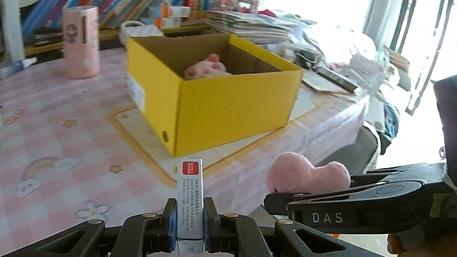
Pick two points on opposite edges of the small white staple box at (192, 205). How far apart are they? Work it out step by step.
Real span ≈ 1.3 cm
Endpoints: (177, 206), (203, 205)
Span in the image = √((203 − 177)² + (206 − 205)²) = 26 px
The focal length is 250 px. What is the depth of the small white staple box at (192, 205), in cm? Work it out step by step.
Distance = focal length × real span / span in the image = 250 × 1.3 / 26 = 12.5 cm
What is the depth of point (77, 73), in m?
0.523
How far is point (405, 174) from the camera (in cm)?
13.9
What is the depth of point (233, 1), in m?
0.968
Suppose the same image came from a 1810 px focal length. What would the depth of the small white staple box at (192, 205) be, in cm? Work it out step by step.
Distance = focal length × real span / span in the image = 1810 × 1.3 / 26 = 90.5 cm
